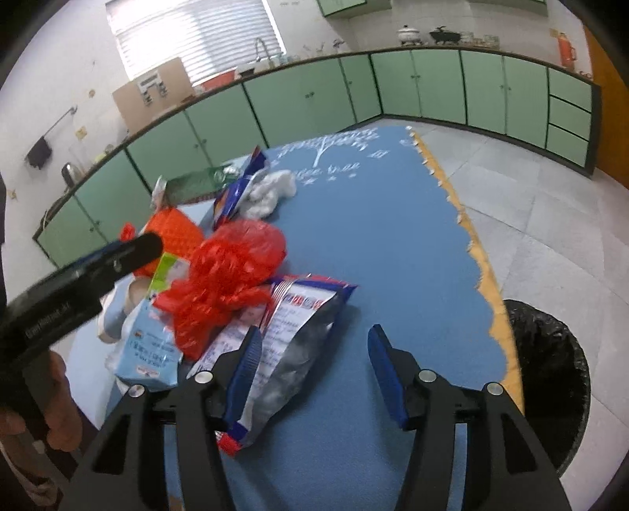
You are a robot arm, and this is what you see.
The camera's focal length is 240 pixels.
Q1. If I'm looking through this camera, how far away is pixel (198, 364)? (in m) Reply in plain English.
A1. The distance from the camera to pixel (198, 364) comes out to 0.143 meters.

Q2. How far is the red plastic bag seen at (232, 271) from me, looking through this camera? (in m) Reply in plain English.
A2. The red plastic bag seen at (232, 271) lies at roughly 0.148 meters from the camera.

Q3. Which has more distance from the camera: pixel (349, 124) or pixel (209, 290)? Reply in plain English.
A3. Of the two, pixel (209, 290) and pixel (349, 124), the farther is pixel (349, 124).

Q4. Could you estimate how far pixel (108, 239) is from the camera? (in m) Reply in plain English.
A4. The distance from the camera to pixel (108, 239) is 1.146 meters.

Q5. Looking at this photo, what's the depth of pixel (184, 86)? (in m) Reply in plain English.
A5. Pixel (184, 86) has a depth from the camera of 1.149 meters.

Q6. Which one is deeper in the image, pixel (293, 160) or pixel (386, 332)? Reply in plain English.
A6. Comparing how far pixel (386, 332) and pixel (293, 160) are from the camera, the farther is pixel (293, 160).

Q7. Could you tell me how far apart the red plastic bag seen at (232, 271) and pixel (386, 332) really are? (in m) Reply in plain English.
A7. The real-world distance between the red plastic bag seen at (232, 271) and pixel (386, 332) is approximately 0.105 meters.

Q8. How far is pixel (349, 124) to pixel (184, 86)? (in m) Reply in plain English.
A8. The distance of pixel (349, 124) from pixel (184, 86) is about 1.458 meters.

